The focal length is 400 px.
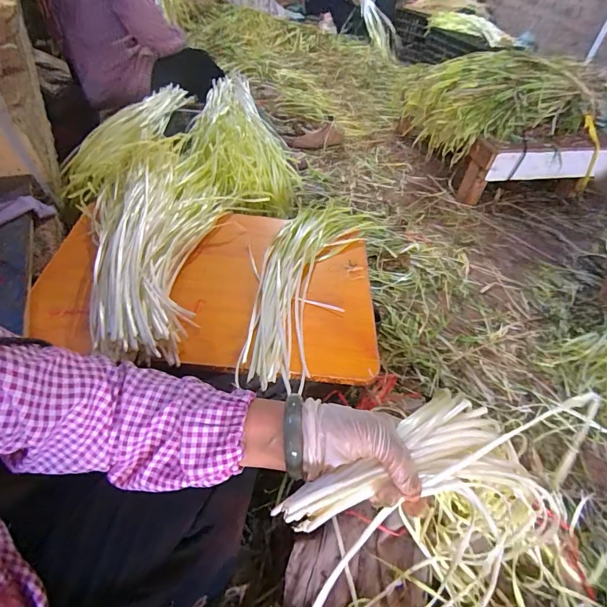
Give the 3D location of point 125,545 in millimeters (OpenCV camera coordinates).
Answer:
(-245, 331, 534)

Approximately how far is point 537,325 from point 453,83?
875 mm

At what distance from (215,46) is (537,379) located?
2404mm

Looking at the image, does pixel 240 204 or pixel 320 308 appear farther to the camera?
pixel 240 204

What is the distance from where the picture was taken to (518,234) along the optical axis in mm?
1490

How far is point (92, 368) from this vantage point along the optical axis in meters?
0.352

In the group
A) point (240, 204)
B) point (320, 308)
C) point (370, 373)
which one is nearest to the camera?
point (370, 373)

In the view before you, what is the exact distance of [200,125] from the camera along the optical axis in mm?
1014

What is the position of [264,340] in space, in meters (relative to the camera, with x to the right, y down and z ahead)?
(-0.064, 0.058, 0.629)

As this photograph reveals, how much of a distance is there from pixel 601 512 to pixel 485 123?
1.202 m

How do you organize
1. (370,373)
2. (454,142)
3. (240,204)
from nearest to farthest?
1. (370,373)
2. (240,204)
3. (454,142)

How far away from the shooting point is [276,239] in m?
0.822

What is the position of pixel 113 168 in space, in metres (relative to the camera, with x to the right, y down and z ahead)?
(-0.449, -0.319, 0.920)

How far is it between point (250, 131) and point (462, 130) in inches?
31.76

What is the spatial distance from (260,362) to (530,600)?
545 mm

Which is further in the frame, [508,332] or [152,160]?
[508,332]

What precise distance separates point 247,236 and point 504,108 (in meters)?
1.116

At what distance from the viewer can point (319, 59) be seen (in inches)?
95.66

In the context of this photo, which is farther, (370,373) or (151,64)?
(151,64)

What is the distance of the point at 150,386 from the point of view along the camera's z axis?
1.238ft

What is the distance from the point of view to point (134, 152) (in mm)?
892

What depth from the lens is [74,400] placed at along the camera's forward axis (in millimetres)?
323

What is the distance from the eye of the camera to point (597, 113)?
1.552 m
